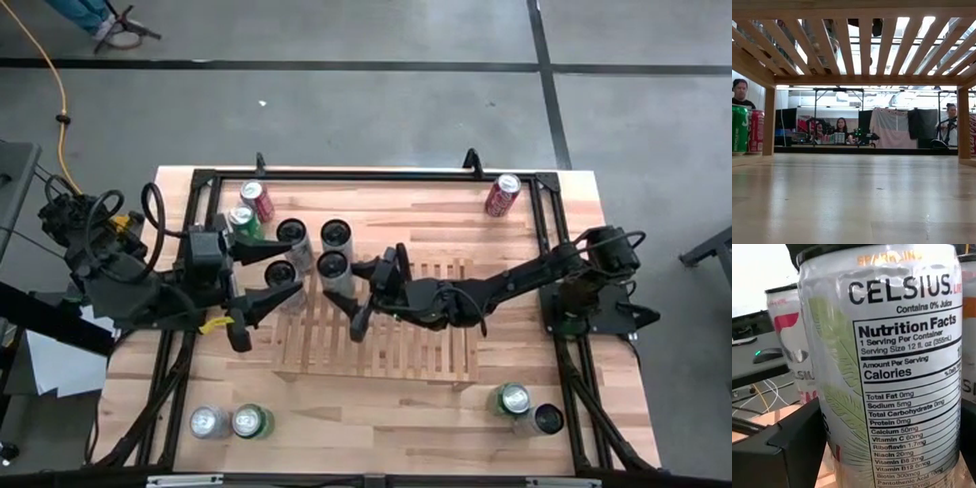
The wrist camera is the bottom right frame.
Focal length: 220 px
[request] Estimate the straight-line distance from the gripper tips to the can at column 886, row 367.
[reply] 5.0 cm
